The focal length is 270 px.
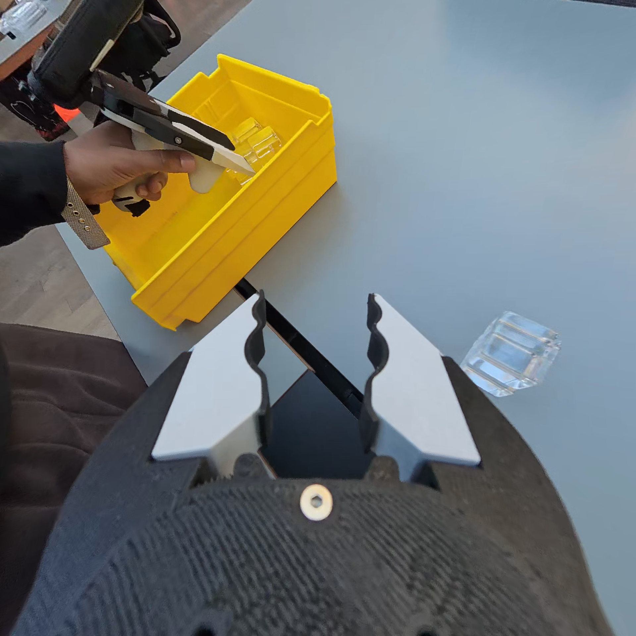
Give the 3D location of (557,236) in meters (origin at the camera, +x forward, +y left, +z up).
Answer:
(0.266, -0.239, 0.081)

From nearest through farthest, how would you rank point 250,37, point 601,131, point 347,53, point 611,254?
1. point 611,254
2. point 601,131
3. point 347,53
4. point 250,37

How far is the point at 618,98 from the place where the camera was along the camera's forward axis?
0.299m

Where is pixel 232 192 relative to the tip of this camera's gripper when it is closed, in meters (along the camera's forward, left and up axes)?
(0.251, 0.130, 0.175)

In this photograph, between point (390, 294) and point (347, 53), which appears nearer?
point (390, 294)

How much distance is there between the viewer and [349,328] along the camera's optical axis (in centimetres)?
29.0

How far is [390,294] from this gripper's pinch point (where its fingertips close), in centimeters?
15.9

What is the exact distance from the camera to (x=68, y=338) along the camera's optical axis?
1.006 ft

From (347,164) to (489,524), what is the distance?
1.334 feet

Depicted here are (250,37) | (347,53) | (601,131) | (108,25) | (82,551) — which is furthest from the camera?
(250,37)

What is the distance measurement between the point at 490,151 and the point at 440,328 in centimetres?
23.2

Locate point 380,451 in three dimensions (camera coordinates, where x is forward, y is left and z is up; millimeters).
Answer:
(74, -17, -37)

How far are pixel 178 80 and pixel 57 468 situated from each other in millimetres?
720

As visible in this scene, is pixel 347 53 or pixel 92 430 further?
pixel 347 53

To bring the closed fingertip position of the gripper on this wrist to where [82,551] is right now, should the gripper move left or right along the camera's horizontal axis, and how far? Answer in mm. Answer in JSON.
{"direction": "left", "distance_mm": 41}

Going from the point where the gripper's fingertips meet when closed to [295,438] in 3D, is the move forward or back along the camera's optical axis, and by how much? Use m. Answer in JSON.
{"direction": "forward", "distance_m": 0.113}

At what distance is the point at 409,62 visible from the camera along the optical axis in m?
0.405

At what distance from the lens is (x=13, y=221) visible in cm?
26.5

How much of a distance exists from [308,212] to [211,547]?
0.361m

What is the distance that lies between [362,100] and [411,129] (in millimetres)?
103

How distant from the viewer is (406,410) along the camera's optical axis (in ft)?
0.236

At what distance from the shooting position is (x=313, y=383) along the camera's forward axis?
0.279 meters

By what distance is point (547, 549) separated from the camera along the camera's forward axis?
47 millimetres

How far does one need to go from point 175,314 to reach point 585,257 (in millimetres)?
418

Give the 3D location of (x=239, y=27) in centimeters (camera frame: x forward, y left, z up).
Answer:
(57.3, 16.8, 62.3)

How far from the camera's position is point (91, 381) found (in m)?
0.275
